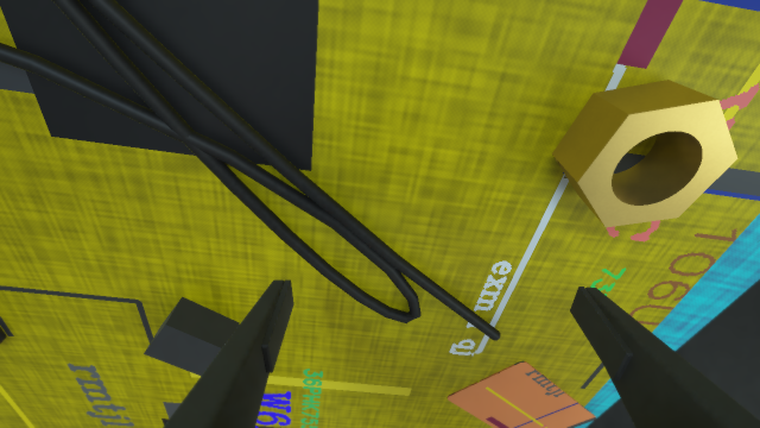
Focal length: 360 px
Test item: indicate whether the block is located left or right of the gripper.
left
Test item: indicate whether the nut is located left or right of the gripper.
right
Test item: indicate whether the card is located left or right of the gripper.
right
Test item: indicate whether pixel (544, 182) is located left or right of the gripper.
right
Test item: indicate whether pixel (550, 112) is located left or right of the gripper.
right
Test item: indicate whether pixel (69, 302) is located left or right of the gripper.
left
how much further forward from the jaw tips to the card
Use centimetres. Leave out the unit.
3.9
